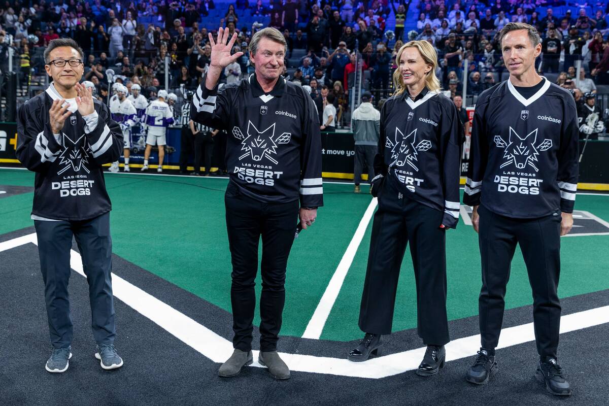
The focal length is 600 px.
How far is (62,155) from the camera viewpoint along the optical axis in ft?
13.0

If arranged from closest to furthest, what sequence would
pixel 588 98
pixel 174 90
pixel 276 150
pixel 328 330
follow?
pixel 276 150
pixel 328 330
pixel 588 98
pixel 174 90

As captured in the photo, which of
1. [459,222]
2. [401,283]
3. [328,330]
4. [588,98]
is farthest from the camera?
[588,98]

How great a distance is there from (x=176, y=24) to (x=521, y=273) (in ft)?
67.3

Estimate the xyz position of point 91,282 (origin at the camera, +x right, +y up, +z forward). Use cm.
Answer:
(-146, -55, 414)

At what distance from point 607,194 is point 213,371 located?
12621 millimetres

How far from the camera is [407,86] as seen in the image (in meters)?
4.20

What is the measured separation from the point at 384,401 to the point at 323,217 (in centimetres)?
651

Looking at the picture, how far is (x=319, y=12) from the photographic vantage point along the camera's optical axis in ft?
76.0

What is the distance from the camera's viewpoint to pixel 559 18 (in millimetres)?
22891

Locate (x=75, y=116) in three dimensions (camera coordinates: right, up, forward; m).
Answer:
(-1.52, 0.57, 4.00)

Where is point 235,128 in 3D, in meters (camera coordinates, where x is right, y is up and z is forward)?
(-0.47, 0.50, 4.05)

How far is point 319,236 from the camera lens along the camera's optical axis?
8.61 metres

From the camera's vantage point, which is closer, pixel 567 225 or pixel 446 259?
pixel 567 225

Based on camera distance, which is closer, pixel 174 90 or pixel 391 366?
pixel 391 366

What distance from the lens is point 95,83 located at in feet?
61.2

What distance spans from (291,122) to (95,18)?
82.6 feet

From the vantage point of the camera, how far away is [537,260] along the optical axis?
3.95 m

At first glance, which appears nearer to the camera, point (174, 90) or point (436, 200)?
point (436, 200)

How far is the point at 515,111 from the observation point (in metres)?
3.94

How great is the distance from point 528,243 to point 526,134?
716mm

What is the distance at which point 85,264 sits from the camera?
4133mm

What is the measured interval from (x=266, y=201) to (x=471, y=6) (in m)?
22.3
